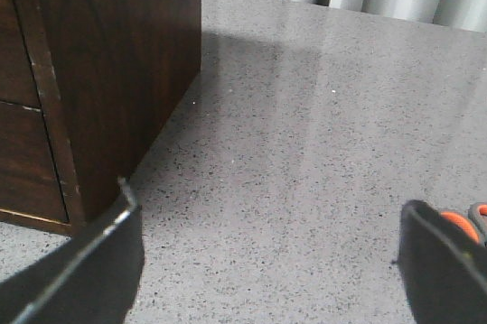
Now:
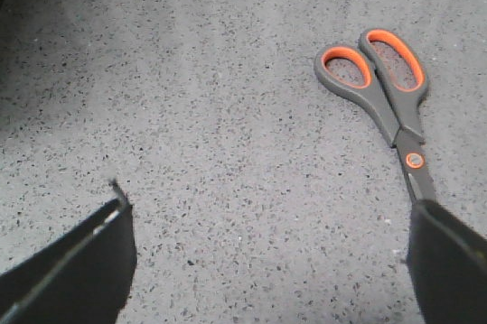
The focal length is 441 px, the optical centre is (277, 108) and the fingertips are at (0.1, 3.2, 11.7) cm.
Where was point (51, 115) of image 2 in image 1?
[194, 214]
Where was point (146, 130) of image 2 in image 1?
[269, 246]
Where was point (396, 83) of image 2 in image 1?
out of view
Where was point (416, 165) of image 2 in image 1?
out of view
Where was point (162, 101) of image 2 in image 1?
[285, 223]
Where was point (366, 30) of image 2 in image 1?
[476, 202]
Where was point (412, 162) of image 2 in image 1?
out of view
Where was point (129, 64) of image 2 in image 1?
[262, 185]
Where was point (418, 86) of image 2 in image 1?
out of view
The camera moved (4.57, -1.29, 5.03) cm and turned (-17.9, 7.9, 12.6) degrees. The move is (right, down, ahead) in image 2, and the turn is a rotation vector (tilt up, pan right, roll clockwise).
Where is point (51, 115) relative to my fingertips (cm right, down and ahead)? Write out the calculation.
In image 1: (194, 214)
Lens distortion: small
Without the rotation = (194, 214) rotated by (17.9, -7.9, -12.6) degrees = (143, 98)
Shift in x = 143 − 51 = 92 px
Pixels from centre = 143 − 277 = -134 px
Depth = (focal length × move right − pixels from centre × move ahead) / shift = (441 × 4.57 − (-134) × 5.03) / 92 = (2015.37 − (-674.02)) / 92 = 2689.39 / 92 = 29.2 cm
Right of the camera = (x − centre x) × depth / focal length = (51 − 277) × 29.2 / 441 = -15.0 cm
Down from the camera = (y − centre y) × depth / focal length = (115 − 108) × 29.2 / 441 = 0.5 cm
Offset = (right, down, depth) − fingertips = (-15.0, 0.5, 29.2) − (0.1, 3.2, 11.7) = (-15.1, -2.7, 17.5) cm
Between the fingers? no
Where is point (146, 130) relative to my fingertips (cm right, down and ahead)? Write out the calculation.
In image 1: (269, 246)
Lens distortion: small
Without the rotation = (269, 246) rotated by (17.9, -7.9, -12.6) degrees = (224, 110)
Shift in x = 224 − 146 = 78 px
Pixels from centre = 224 − 277 = -53 px
Depth = (focal length × move right − pixels from centre × move ahead) / shift = (441 × 4.57 − (-53) × 5.03) / 78 = (2015.37 − (-266.59)) / 78 = 2281.96 / 78 = 29.3 cm
Right of the camera = (x − centre x) × depth / focal length = (146 − 277) × 29.3 / 441 = -8.7 cm
Down from the camera = (y − centre y) × depth / focal length = (130 − 108) × 29.3 / 441 = 1.5 cm
Offset = (right, down, depth) − fingertips = (-8.7, 1.5, 29.3) − (0.1, 3.2, 11.7) = (-8.8, -1.7, 17.6) cm
Between the fingers? no
